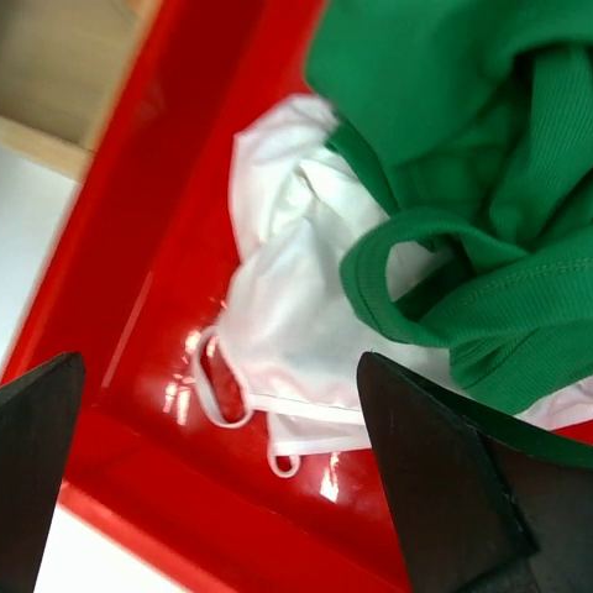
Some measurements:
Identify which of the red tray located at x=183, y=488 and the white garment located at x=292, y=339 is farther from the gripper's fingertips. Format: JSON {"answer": "red tray"}
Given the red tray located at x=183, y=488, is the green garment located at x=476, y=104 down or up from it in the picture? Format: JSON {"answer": "up"}
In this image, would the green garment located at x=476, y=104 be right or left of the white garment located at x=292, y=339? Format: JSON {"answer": "right"}
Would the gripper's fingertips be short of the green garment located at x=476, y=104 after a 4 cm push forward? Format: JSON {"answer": true}
